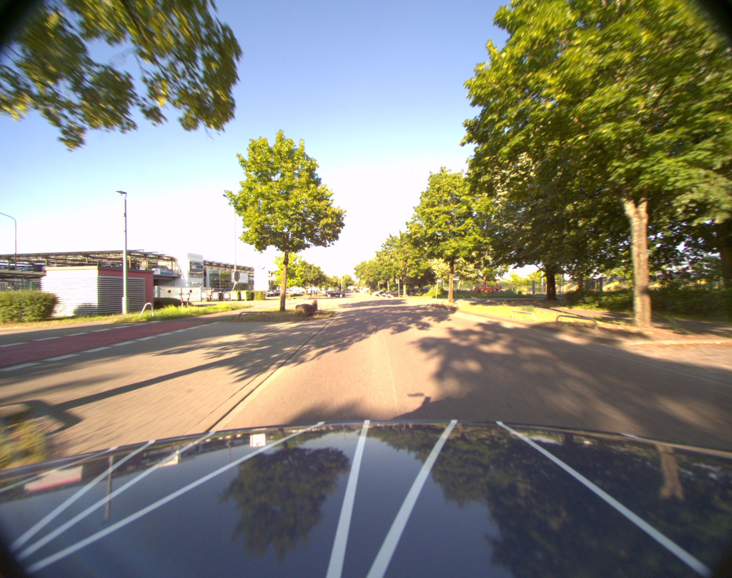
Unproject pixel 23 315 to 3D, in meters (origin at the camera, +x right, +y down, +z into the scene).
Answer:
(-16.84, 1.18, 12.59)

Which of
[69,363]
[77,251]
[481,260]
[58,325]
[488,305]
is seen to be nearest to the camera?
[69,363]

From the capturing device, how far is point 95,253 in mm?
44700

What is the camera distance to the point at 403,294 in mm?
49650

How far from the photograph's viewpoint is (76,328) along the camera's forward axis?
10.6 meters

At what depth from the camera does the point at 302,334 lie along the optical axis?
970cm

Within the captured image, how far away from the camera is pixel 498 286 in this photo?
40031 millimetres

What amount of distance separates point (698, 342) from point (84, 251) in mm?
68506

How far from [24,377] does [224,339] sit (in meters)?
4.05

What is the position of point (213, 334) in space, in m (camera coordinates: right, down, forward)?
(-5.50, 1.53, 9.17)

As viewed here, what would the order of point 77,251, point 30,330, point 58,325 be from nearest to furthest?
point 30,330
point 58,325
point 77,251

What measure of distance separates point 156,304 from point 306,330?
1659cm

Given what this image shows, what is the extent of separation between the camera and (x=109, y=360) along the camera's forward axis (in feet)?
19.4

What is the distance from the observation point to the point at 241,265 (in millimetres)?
72679

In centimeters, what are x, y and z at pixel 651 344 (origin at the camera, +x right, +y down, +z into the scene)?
(726, 133, 657)

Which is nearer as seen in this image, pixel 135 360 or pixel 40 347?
pixel 135 360

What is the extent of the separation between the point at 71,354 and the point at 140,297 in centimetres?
1426

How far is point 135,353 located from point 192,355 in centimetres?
145

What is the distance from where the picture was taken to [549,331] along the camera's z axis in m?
8.76

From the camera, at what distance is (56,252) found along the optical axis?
44.3 m

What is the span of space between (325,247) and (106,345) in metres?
12.6

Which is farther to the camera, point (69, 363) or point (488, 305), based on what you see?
point (488, 305)

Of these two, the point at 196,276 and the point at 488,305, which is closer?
the point at 488,305
